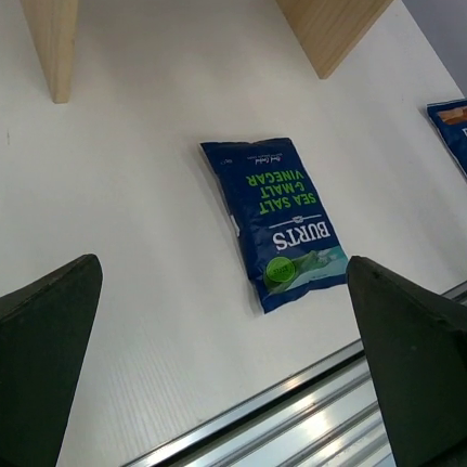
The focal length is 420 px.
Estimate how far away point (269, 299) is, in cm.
42.7
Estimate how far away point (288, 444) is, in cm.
39.3
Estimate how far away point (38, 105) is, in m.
0.440
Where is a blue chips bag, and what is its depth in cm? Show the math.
Location: (294, 256)
Edges: (250, 143), (306, 291)
Apparent size = √((306 - 250)² + (291 - 143)²) = 158 px
Physical size ≈ 18.1 cm
Distance from the camera = focal length × physical size / apparent size = 420 × 18.1 / 158 = 48.1 cm
